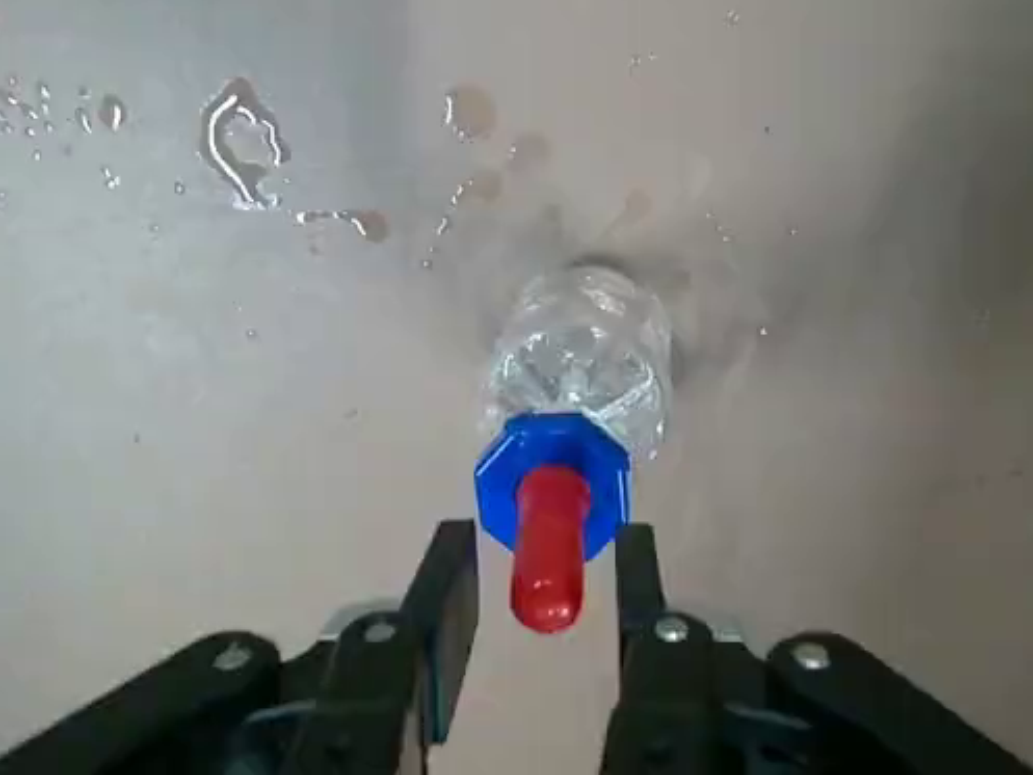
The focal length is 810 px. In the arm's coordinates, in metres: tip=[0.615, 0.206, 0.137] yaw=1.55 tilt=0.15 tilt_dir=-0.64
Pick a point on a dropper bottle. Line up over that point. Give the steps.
Dropper bottle: at (572, 372)
Where the gripper would land: (548, 561)
Offset right in the image ≈ -0.004 m
Offset up in the image ≈ 0.012 m
Image right, in the arm's axes = (cos(yaw), sin(yaw)) = (cos(1.55), sin(1.55)) = (0.021, 1.000)
Image up, in the arm's axes = (-sin(yaw), cos(yaw)) = (-1.000, 0.021)
Move = offset right * image right + offset up * image up = -0.004 * (0.021, 1.000) + 0.012 * (-1.000, 0.021) = (-0.012, -0.004) m
Goal = tip + move = (0.615, 0.206) + (-0.012, -0.004) = (0.603, 0.202) m
Distance to move = sqrt((-0.012)^2 + (-0.004)^2) = 0.013 m
Already lined up (within 0.02 m)? 0.013 < 0.02, so yes
